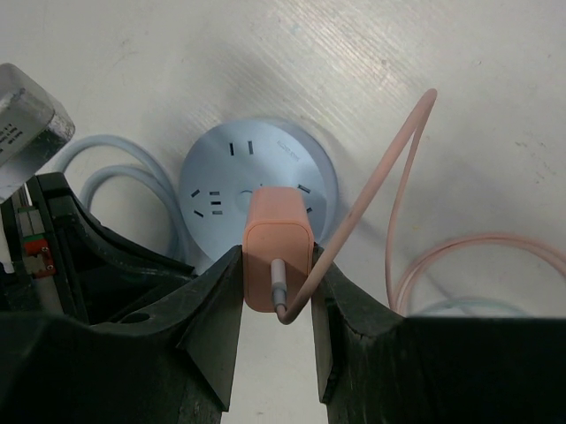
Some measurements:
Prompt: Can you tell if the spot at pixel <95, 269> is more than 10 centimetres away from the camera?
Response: Yes.

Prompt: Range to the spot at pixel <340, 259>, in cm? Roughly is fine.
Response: The depth is 24 centimetres.

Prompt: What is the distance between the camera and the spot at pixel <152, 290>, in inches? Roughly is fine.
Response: Looks like 9 inches.

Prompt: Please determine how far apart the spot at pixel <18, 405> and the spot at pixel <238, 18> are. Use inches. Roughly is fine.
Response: ~9 inches

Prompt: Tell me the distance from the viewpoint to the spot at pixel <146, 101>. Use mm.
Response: It's 252 millimetres away.

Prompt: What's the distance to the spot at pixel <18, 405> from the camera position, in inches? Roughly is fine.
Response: 1 inch, roughly.

